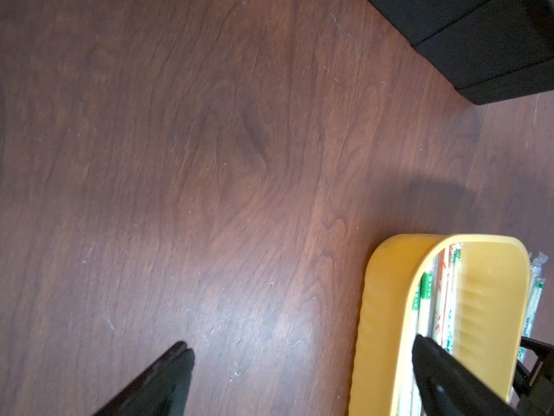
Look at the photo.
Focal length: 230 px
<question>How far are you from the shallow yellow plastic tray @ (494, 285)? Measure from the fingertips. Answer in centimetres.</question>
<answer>25.4 centimetres</answer>
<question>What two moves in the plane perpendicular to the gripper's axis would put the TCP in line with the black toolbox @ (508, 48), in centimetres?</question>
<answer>15.3 centimetres to the right, 11.2 centimetres up</answer>
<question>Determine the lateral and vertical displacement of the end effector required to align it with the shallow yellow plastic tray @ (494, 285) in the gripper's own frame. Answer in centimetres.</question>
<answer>20.1 centimetres to the right, 9.0 centimetres down</answer>
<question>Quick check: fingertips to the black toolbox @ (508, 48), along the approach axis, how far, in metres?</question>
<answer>0.148 metres</answer>
